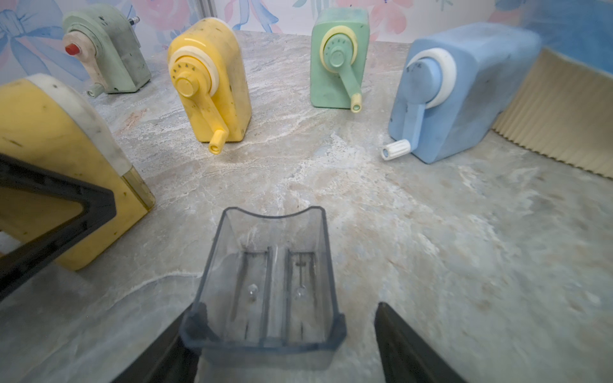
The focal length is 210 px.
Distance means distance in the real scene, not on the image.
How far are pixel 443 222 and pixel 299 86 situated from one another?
0.245 meters

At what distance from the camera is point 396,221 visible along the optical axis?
14.7 cm

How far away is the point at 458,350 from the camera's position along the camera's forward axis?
0.098 metres

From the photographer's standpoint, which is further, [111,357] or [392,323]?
[111,357]

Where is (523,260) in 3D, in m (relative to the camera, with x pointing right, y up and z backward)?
(0.135, -0.038, -0.125)

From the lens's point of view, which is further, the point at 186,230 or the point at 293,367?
the point at 186,230

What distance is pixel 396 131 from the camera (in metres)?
0.200

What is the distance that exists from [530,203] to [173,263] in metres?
0.246

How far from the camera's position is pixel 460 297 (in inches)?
4.47

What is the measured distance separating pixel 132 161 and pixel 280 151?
0.141 m

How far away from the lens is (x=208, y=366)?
98 mm

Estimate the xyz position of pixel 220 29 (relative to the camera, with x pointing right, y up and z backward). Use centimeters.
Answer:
(-6.1, 12.8, -18.2)

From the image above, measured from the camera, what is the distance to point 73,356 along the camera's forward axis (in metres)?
0.103

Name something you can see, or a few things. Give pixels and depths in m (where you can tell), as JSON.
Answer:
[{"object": "scuffed yellow pencil sharpener", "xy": [56, 159], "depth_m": 0.106}, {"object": "clear tray", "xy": [269, 282]}, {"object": "marble tabletop", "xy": [431, 249], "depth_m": 0.132}, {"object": "table", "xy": [464, 232], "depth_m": 0.139}]

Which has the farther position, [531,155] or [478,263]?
[531,155]

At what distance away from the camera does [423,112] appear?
0.521 ft

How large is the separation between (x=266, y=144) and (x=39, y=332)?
0.607 ft

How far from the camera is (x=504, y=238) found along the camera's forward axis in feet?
0.444
